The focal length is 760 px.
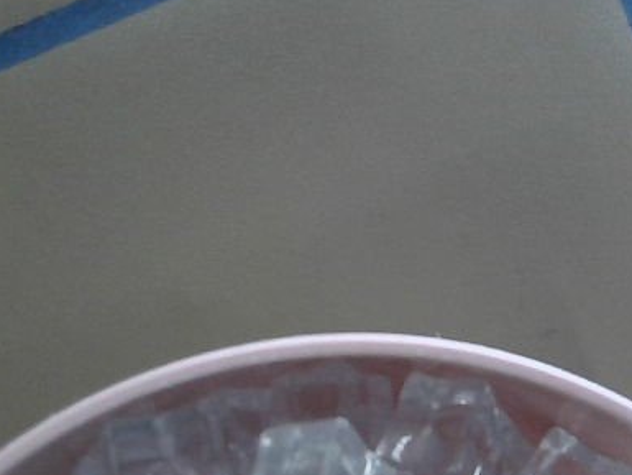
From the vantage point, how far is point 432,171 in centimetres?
22.4

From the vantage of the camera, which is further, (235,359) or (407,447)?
(407,447)

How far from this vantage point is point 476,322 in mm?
225

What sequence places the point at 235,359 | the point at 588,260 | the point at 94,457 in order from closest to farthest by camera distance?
the point at 235,359 → the point at 94,457 → the point at 588,260

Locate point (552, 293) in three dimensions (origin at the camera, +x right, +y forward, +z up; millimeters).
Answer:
(71, 224, -17)

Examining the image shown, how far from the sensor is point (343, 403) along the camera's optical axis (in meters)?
0.174

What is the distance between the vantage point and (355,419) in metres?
0.173

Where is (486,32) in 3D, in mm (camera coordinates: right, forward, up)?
(51, 222, 61)

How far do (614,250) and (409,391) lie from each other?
0.285 ft

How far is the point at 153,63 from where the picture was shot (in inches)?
8.89

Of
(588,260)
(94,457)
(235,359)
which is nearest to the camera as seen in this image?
(235,359)

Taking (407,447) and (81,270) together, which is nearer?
(407,447)

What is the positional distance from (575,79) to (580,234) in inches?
1.81

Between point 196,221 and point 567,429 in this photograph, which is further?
point 196,221

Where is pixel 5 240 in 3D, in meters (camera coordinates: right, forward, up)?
(-0.091, 0.229, -0.001)

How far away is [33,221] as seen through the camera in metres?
0.228

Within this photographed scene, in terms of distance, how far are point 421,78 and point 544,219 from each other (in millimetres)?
56

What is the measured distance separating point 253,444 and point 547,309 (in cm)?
10.4

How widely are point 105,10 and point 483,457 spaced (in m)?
0.163

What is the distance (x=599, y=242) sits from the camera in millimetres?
223

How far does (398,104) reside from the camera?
0.734ft

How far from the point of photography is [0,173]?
228 millimetres

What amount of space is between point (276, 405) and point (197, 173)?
8.2 centimetres
